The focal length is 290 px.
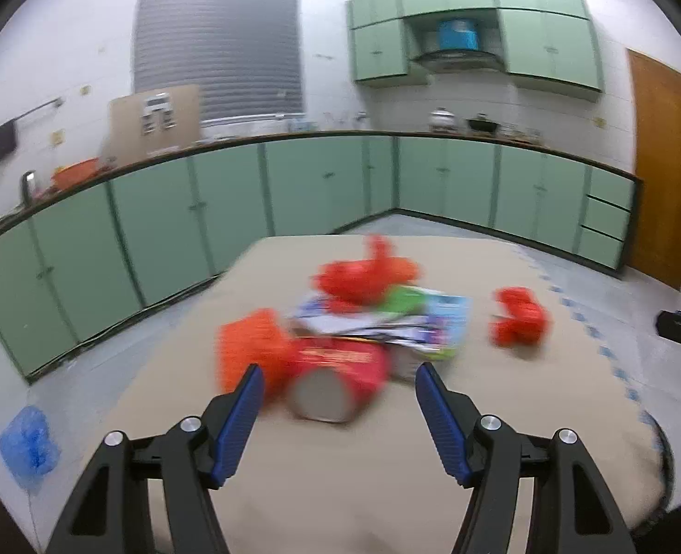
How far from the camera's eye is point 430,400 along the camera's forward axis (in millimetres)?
92

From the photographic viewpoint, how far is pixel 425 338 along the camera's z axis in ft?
0.777

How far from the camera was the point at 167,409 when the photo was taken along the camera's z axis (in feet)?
0.700

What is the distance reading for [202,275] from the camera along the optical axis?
1.439m

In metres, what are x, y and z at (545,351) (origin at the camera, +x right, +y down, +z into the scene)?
(0.231, 0.080, 0.250)

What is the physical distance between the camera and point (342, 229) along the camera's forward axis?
7.069 ft

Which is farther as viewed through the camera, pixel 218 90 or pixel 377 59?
pixel 377 59

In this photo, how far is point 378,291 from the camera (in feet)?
0.990

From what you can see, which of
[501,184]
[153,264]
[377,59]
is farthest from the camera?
[377,59]

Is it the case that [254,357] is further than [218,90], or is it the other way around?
[218,90]

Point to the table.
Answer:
[340,477]

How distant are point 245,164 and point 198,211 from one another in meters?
0.368

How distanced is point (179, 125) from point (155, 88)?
1.571 feet

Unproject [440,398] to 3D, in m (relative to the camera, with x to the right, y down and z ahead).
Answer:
(0.034, 0.041, 0.087)

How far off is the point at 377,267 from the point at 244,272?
0.856 feet

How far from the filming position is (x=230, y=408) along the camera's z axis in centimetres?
8.1

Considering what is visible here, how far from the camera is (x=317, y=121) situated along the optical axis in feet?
7.457

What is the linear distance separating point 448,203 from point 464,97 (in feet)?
3.732
